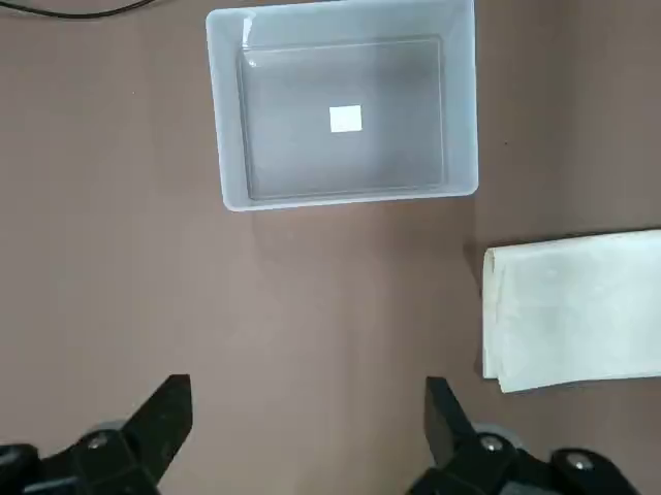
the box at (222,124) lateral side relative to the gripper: left
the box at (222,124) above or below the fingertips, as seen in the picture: above
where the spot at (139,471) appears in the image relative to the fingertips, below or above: below
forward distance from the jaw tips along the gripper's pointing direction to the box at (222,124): 37.8 cm
